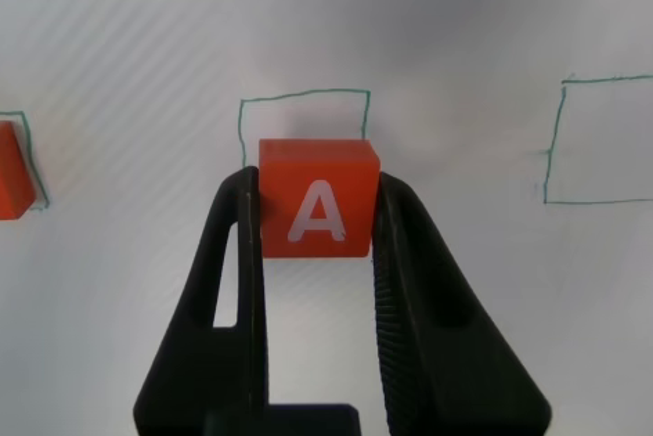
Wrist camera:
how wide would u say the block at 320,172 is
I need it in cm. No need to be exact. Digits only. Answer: 3
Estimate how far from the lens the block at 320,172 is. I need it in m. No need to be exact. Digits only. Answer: 0.11
